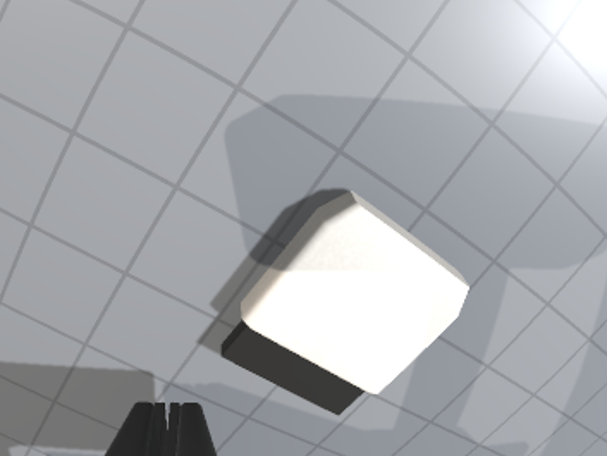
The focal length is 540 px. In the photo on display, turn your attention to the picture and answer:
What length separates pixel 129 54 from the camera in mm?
81

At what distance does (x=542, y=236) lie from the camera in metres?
0.11

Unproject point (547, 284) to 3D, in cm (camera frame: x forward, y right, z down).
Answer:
(11.2, 5.5, 1.1)

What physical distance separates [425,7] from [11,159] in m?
0.08

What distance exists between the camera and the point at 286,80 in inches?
3.40

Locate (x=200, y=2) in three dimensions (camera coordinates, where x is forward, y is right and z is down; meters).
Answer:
(0.079, -0.015, -0.036)

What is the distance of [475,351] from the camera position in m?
0.12

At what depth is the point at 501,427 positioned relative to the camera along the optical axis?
0.13 meters

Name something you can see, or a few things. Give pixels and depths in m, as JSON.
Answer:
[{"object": "plug", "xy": [344, 307], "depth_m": 0.098}]

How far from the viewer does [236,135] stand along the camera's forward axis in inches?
3.51

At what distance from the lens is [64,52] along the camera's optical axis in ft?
0.26

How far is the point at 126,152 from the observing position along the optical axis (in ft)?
0.29
